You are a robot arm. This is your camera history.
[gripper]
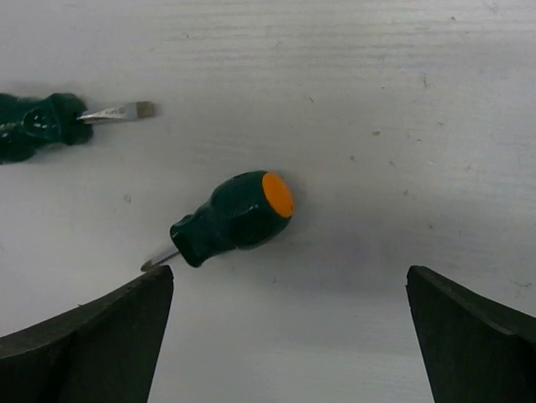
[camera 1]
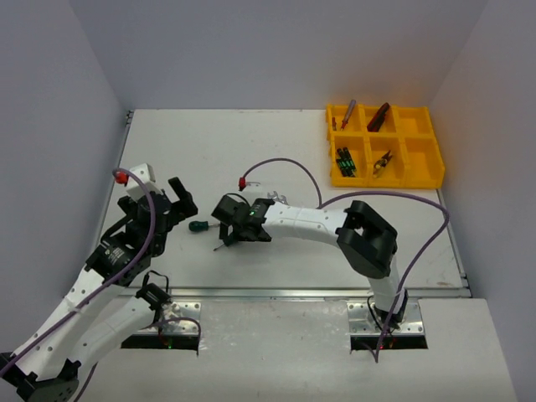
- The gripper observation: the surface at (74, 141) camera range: 19.3 cm
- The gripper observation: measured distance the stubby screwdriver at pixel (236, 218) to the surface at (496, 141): 11.8 cm
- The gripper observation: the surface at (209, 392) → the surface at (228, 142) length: 15.3 cm
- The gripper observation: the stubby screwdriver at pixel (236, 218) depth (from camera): 17.0 cm
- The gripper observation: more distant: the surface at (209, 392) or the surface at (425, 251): the surface at (209, 392)
